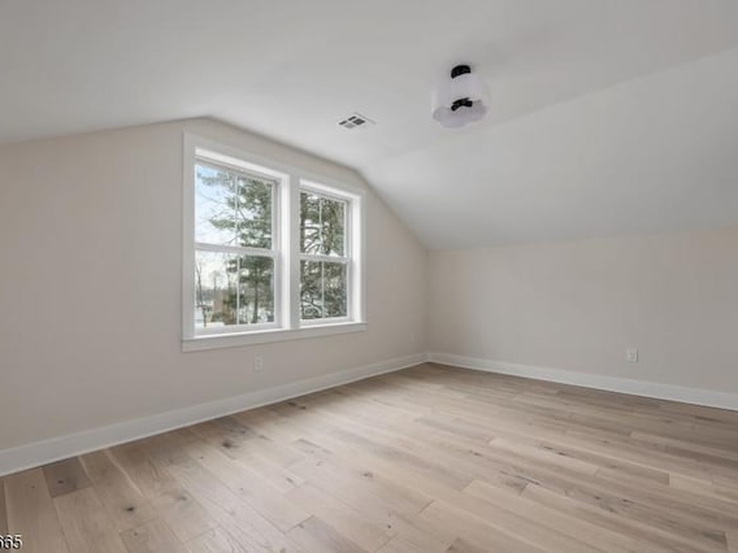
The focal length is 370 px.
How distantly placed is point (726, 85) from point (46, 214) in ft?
13.8

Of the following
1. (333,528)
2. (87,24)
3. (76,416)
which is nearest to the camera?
(87,24)

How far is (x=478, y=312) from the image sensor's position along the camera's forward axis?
470 cm

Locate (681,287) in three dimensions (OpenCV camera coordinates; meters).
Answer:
(2.86, 0.10, 3.42)

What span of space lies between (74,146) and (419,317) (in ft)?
13.2

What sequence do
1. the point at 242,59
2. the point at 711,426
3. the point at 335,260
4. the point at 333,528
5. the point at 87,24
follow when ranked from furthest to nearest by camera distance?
the point at 335,260 > the point at 711,426 > the point at 242,59 > the point at 333,528 > the point at 87,24

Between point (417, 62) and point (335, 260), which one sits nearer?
point (417, 62)

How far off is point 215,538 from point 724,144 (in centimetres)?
388

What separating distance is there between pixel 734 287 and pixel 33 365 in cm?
519

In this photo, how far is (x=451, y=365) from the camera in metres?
4.92

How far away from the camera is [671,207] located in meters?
3.24

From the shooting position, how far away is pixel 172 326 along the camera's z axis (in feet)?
9.00

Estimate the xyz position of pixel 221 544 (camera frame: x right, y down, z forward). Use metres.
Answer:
(-0.59, 1.08, 1.51)

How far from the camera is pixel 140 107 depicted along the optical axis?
7.33 feet

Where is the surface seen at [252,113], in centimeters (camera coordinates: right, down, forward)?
(-88, -124, 284)

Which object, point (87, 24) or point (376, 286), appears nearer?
point (87, 24)

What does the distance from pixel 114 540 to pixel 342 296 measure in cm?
298

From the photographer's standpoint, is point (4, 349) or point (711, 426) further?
point (711, 426)

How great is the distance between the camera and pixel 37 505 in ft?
5.80

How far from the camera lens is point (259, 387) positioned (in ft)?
10.7

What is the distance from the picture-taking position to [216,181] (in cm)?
320

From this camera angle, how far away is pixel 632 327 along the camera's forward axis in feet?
12.0

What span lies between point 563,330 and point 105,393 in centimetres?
415
